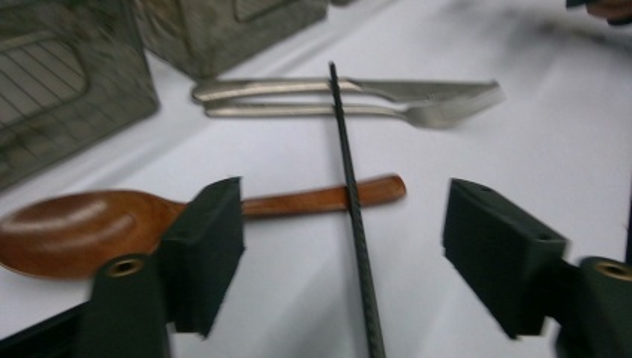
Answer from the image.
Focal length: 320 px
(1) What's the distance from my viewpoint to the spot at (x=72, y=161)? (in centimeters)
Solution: The depth is 17.1 centimeters.
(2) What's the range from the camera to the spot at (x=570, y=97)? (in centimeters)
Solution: The camera is 26.0 centimeters from the spot at (x=570, y=97).
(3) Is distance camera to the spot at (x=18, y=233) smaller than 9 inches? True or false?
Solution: True
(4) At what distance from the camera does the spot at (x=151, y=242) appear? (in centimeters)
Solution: The camera is 14.0 centimeters from the spot at (x=151, y=242).
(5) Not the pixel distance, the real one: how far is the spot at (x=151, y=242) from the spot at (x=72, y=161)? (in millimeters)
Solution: ~76 millimeters
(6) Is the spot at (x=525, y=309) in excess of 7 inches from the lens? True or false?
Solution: False
